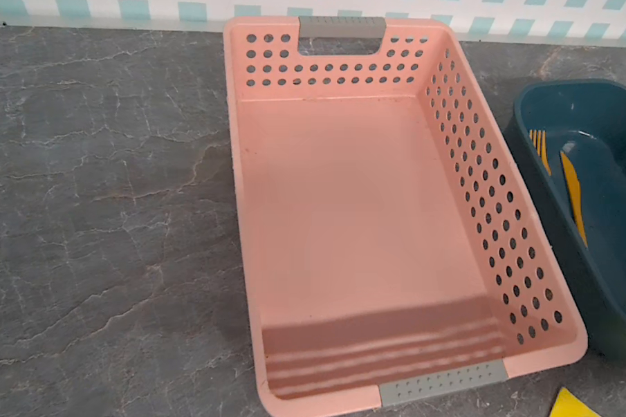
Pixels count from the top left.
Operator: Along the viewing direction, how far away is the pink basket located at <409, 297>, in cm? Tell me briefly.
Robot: The camera is separated from the pink basket located at <409, 297> by 37.5 cm.
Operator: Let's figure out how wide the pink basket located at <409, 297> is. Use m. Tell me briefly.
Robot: The span of the pink basket located at <409, 297> from edge to edge is 0.227 m.
